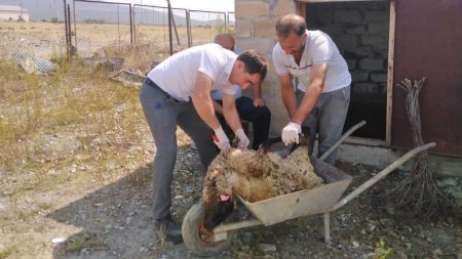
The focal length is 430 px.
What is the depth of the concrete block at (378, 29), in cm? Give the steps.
Edges: (368, 28), (388, 28)
Physical span ≈ 33.7 cm
Span in pixels = 388 − 368 = 20 px
Distance = focal length × physical span ÷ span in pixels = 430 × 33.7 ÷ 20 = 724.6 cm
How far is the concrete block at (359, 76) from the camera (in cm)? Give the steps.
Edges: (351, 76), (368, 76)
Physical span ≈ 30.3 cm
Span in pixels = 368 − 351 = 17 px
Distance = focal length × physical span ÷ span in pixels = 430 × 30.3 ÷ 17 = 766.4 cm
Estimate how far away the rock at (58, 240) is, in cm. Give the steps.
Edges: (51, 241), (65, 239)
Physical span ≈ 11.7 cm
Span in pixels = √((65 − 51)² + (241 − 239)²) = 14 px
Distance = focal length × physical span ÷ span in pixels = 430 × 11.7 ÷ 14 = 359.4 cm
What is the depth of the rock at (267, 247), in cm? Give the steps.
Edges: (258, 247), (276, 248)
Physical span ≈ 13.4 cm
Span in pixels = √((276 − 258)² + (248 − 247)²) = 18 px
Distance = focal length × physical span ÷ span in pixels = 430 × 13.4 ÷ 18 = 320.1 cm
